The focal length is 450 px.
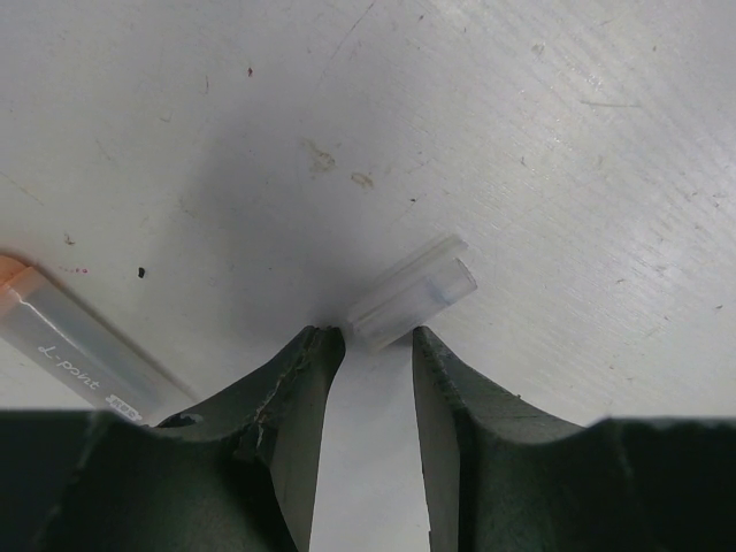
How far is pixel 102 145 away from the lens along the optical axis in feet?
0.403

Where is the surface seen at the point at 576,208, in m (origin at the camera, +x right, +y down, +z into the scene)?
(0.061, -0.021, 0.131)

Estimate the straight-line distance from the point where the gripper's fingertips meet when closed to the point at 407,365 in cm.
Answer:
2.0

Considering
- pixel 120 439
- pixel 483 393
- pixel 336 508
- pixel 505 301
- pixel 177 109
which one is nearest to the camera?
pixel 120 439

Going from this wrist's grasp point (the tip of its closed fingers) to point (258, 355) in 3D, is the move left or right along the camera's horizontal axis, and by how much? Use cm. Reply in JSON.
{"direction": "left", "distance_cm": 3.8}

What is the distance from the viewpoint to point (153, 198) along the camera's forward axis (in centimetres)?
13.0

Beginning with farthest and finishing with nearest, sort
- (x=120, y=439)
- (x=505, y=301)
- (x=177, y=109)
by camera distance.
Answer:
(x=505, y=301) > (x=177, y=109) > (x=120, y=439)

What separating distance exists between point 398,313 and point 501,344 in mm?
38

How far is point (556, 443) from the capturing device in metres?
0.040

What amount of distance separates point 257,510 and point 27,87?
0.400 feet

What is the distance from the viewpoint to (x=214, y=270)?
141 mm

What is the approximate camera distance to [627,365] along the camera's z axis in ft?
0.516

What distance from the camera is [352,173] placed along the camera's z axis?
126mm

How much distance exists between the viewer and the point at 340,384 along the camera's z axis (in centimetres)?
16.2

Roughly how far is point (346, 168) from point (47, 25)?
8.1 centimetres

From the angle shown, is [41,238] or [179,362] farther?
[179,362]

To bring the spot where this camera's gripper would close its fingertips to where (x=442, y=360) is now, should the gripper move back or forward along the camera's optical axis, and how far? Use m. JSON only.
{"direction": "back", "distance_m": 0.042}

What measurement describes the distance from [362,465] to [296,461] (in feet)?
0.328

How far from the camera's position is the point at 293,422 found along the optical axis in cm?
8.7

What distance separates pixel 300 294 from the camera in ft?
0.474

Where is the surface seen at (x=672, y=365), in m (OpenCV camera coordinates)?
(0.107, 0.030, 0.157)

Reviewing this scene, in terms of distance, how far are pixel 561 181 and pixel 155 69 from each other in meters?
0.113

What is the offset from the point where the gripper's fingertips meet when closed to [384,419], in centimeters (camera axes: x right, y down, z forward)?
(0.6, 3.4, 2.1)

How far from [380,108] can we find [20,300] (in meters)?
0.118

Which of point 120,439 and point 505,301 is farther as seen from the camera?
point 505,301

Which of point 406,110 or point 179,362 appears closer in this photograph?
point 406,110

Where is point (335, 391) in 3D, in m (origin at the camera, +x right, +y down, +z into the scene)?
(-0.012, 0.040, 0.164)
